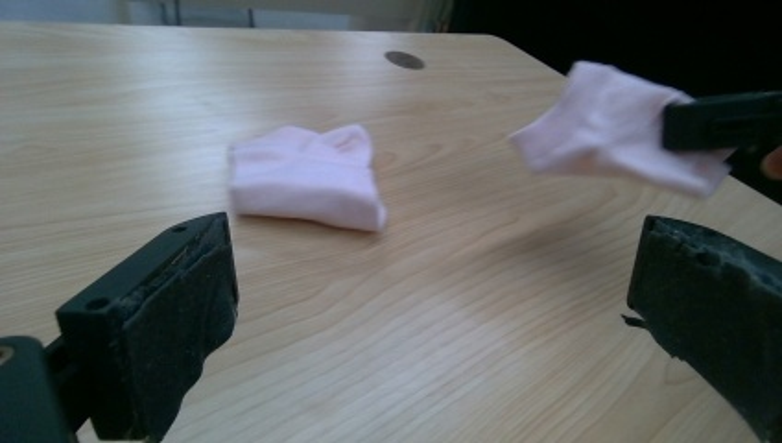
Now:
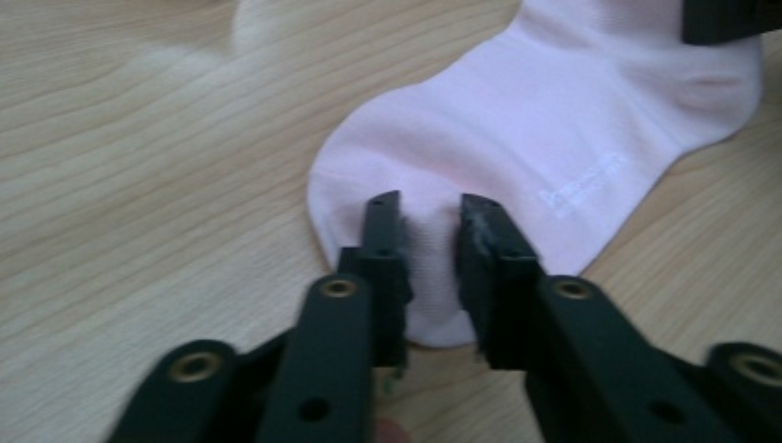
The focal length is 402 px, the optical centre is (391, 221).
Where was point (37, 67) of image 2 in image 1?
[276, 288]
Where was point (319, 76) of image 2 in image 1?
[443, 301]
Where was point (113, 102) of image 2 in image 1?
[323, 315]
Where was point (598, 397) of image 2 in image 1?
on the gripper
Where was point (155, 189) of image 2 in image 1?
[360, 380]
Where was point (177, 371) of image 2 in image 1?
on the gripper
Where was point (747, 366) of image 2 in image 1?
on the gripper
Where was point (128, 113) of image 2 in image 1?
[334, 324]
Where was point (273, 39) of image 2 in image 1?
[411, 273]
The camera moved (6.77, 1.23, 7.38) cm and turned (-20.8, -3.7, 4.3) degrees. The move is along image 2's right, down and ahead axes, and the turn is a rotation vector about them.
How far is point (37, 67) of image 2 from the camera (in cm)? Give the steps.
Same point in image 1: (276, 288)
Lens distortion: small
With the camera's turn undone = (276, 288) rotated by (20.8, 3.7, -4.3) degrees = (303, 148)
Parallax in x = 303 - 37 = 266 px
Pixels from centre = 303 - 391 = -88 px
Depth = (focal length * move right - pixels from centre * move ahead) / parallax = (402 * 6.77 - (-88) * 7.38) / 266 = (2721.54 - (-649.44)) / 266 = 3370.98 / 266 = 12.7 cm
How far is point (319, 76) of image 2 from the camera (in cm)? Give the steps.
Same point in image 1: (443, 301)
Lens distortion: small
With the camera's turn undone = (443, 301) rotated by (20.8, 3.7, -4.3) degrees = (470, 148)
Parallax in x = 470 - 319 = 151 px
Pixels from centre = 470 - 391 = 79 px
Depth = (focal length * move right - pixels from centre * move ahead) / parallax = (402 * 6.77 - 79 * 7.38) / 151 = (2721.54 - 583.02) / 151 = 2138.52 / 151 = 14.2 cm
